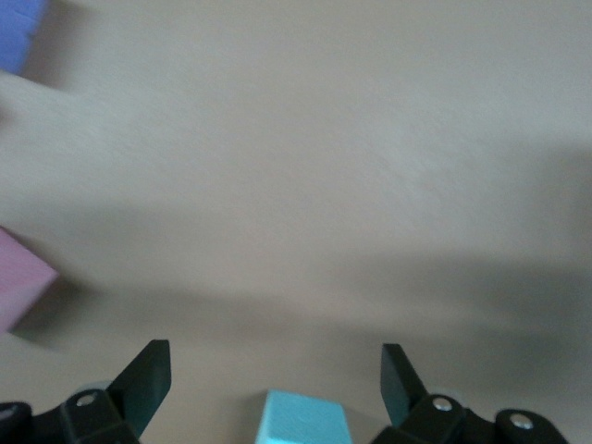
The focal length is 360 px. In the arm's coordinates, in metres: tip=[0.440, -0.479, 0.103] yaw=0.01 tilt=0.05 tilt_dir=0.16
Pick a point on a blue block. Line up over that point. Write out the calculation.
Blue block: pixel (294, 418)
Going straight down, the gripper lands at: (278, 296)
Gap right in the image ~ 0.009 m
Gap up in the image ~ -0.074 m
Image right, in the arm's axes = (cos(yaw), sin(yaw)) = (cos(0.01), sin(0.01)) = (1.000, 0.010)
Image up, in the arm's axes = (-sin(yaw), cos(yaw)) = (-0.010, 1.000)
Move = gap right * image right + gap up * image up = 0.009 * (1.000, 0.010) + (-0.074) * (-0.010, 1.000) = (0.010, -0.074) m
Target = tip + move = (0.440, -0.479) + (0.010, -0.074) = (0.450, -0.553) m
Length of the move = sqrt(0.010**2 + (-0.074)**2) = 0.075 m
Lined up already (within 0.02 m)? 0.075 >= 0.02, so no
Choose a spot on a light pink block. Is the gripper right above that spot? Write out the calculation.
Light pink block: pixel (25, 277)
Going straight down, the gripper lands at: (278, 296)
Gap right in the image ~ -0.170 m
Gap up in the image ~ 0.025 m
Image right, in the arm's axes = (cos(yaw), sin(yaw)) = (cos(0.01), sin(0.01)) = (1.000, 0.010)
Image up, in the arm's axes = (-sin(yaw), cos(yaw)) = (-0.010, 1.000)
Move = gap right * image right + gap up * image up = -0.170 * (1.000, 0.010) + 0.025 * (-0.010, 1.000) = (-0.170, 0.023) m
Target = tip + move = (0.440, -0.479) + (-0.170, 0.023) = (0.270, -0.456) m
Length of the move = sqrt((-0.170)**2 + 0.023**2) = 0.172 m
Lined up (within 0.02 m)? 0.172 >= 0.02, so no
